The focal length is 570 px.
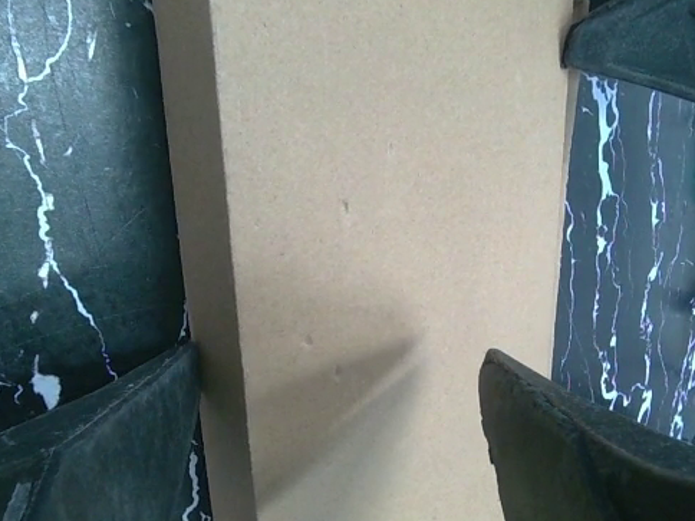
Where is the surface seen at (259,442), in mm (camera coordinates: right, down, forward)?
(-20, 42, 129)

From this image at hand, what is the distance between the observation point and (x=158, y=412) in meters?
0.115

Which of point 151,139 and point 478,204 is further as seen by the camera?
point 478,204

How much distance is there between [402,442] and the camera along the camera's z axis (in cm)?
16.3

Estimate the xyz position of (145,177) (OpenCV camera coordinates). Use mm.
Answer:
(-48, -20, 135)

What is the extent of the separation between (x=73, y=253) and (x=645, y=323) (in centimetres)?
34.6

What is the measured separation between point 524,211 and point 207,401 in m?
0.115

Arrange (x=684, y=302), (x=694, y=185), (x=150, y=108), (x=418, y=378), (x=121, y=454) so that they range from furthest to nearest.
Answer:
(x=684, y=302)
(x=694, y=185)
(x=418, y=378)
(x=150, y=108)
(x=121, y=454)

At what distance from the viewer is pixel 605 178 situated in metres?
0.287

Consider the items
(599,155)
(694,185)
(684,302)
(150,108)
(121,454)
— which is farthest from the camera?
(684,302)

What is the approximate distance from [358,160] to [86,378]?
83 millimetres

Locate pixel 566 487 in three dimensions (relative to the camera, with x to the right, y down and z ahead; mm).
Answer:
(35, 36, 88)

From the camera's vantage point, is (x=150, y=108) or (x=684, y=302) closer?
(x=150, y=108)

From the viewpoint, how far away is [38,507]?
69 mm

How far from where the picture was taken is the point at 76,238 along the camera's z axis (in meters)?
0.127

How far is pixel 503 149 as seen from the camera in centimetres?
17.1

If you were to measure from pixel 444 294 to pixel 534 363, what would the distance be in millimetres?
66

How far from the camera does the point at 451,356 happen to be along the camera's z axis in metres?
0.171

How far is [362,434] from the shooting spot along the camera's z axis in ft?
0.495

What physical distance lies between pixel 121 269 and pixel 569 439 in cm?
10.4

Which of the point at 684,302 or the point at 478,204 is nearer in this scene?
the point at 478,204

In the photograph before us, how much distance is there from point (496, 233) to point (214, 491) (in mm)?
112

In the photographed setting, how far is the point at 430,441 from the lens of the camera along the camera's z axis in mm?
171
